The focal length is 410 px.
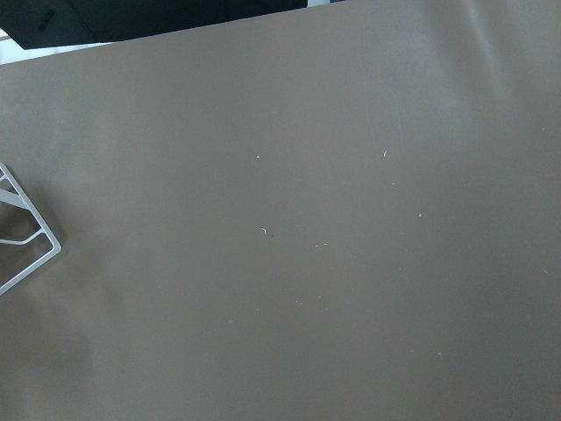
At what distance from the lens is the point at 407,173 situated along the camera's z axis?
46.9cm

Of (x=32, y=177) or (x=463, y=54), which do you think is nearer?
(x=32, y=177)

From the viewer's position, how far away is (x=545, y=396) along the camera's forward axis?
0.425m

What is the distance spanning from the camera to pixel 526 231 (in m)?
0.457

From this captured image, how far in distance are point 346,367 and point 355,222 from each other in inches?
6.14

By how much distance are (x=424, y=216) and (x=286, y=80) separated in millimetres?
227

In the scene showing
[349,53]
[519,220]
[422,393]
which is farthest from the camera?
[349,53]

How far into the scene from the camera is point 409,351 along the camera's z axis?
43.3 cm

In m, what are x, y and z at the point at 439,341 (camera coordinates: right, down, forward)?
(0.169, 0.137, 0.435)

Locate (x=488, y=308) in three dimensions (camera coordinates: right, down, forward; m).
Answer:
(0.225, 0.104, 0.442)

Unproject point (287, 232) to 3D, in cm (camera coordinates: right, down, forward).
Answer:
(0.7, 2.2, 45.6)

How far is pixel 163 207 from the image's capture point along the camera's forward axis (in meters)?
0.460

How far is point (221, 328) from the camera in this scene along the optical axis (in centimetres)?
43.6

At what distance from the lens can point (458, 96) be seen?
0.487 meters

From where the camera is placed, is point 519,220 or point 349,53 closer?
point 519,220

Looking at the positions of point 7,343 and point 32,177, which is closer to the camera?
point 7,343

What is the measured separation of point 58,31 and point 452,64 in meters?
0.503

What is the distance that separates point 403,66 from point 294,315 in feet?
1.057

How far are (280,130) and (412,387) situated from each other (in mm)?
316

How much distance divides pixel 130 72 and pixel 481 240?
45.3 cm

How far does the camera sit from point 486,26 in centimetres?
50.4

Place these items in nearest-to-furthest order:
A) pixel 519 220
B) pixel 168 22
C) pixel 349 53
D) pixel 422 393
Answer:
pixel 422 393
pixel 519 220
pixel 349 53
pixel 168 22

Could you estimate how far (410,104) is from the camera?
19.08 inches
